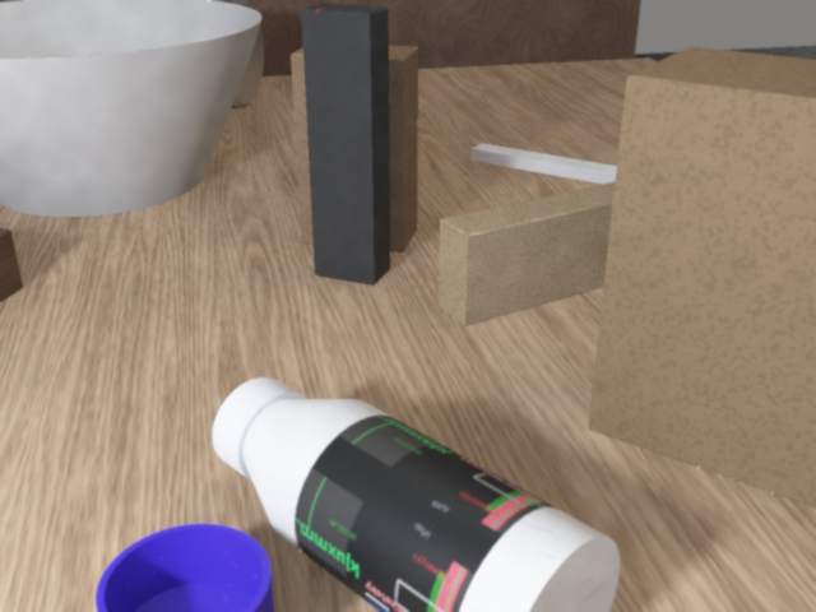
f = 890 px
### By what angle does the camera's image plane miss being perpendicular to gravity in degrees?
63

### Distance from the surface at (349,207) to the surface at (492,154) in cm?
20.7

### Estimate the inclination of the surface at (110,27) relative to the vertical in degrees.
23

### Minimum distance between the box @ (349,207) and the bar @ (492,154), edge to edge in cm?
18.1

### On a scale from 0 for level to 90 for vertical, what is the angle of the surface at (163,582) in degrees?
89

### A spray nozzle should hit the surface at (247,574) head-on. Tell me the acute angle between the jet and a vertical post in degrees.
90

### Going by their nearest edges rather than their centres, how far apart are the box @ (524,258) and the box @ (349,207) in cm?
3.7

